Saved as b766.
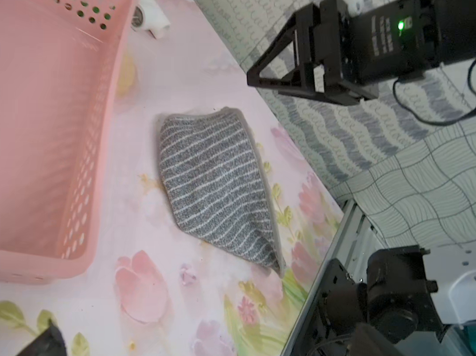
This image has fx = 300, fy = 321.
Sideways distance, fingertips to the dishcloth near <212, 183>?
4 millimeters to the right
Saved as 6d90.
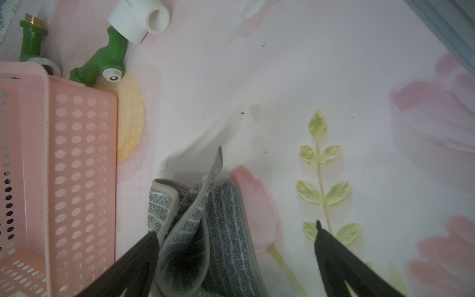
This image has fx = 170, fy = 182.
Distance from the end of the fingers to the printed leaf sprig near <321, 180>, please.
129 millimeters
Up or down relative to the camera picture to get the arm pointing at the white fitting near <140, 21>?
up
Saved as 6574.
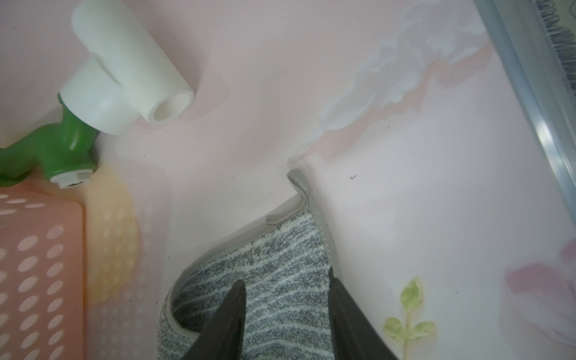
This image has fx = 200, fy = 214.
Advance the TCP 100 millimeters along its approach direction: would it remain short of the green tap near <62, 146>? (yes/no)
no
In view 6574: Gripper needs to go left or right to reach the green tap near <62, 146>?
left
